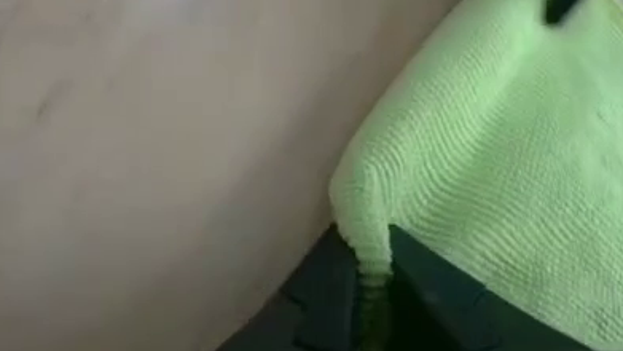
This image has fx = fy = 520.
Question: Need the farther of the spot at (97, 252) and the spot at (480, 208) from the camera.
Answer: the spot at (480, 208)

Question: Need the farther of the spot at (254, 161) and the spot at (64, 340) from the camera.
Answer: the spot at (254, 161)

Question: Depth estimate for the spot at (336, 142), please. Give it in centimetres.
Answer: 11 centimeters

Question: Depth of the spot at (153, 85) from the viewer (centimetres)?
Answer: 10 centimeters

Question: For this image, determine the depth of the spot at (260, 211). Give it in centimetres.
Answer: 10 centimeters

